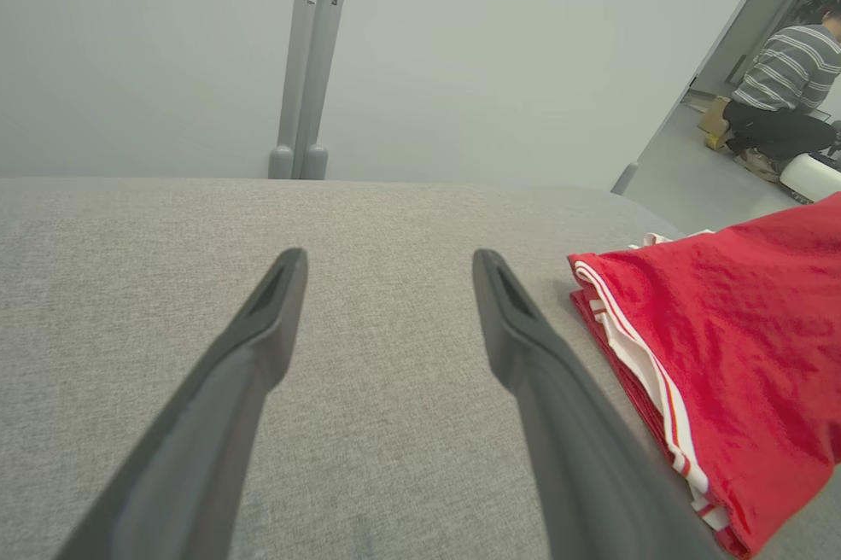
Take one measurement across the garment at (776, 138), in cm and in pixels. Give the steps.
Actual size ≈ 27.2 cm
Edge pixels: (773, 159), (781, 110)
Size in pixels = sqrt((781 - 773)^2 + (159 - 110)^2) = 50 px
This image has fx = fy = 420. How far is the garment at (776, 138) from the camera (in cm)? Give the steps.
Depth = focal length * actual size / size in pixels = 420 * 27.2 / 50 = 228.5 cm
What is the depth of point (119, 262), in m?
0.244
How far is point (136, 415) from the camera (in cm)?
18.1
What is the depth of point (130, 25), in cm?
48.6
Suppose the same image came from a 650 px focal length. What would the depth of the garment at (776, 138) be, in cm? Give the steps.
Depth = focal length * actual size / size in pixels = 650 * 27.2 / 50 = 353.6 cm
